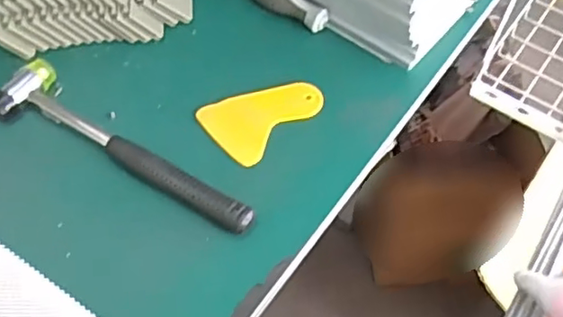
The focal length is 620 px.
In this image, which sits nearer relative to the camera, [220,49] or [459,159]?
[220,49]

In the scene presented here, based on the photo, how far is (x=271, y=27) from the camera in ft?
1.928

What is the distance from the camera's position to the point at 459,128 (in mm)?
1135

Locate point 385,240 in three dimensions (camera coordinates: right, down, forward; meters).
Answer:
(0.201, 0.158, 1.204)

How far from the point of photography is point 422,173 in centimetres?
116.2

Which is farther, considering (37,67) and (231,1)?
(231,1)

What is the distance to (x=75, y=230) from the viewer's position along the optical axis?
464 millimetres

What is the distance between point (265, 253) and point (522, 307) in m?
0.306

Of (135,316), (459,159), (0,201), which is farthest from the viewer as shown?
(459,159)

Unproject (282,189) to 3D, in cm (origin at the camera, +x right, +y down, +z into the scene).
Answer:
(0.1, 2.5, 49.3)

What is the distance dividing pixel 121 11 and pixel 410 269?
0.811m

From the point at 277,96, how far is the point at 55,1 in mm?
214

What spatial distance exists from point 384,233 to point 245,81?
28.27 inches

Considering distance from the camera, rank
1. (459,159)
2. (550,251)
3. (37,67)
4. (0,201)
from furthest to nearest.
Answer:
(459,159) > (550,251) > (37,67) > (0,201)

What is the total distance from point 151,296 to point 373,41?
0.301 metres

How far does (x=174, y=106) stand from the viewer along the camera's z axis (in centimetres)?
53.4

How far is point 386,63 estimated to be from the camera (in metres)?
0.564

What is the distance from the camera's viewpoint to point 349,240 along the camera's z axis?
4.040ft

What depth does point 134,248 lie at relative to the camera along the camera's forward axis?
0.460 meters

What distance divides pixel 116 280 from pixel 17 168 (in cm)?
13.0

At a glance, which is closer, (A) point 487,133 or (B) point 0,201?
(B) point 0,201

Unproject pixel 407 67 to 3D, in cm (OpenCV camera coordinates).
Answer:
(11.5, -8.3, 56.6)

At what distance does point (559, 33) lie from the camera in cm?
86.3
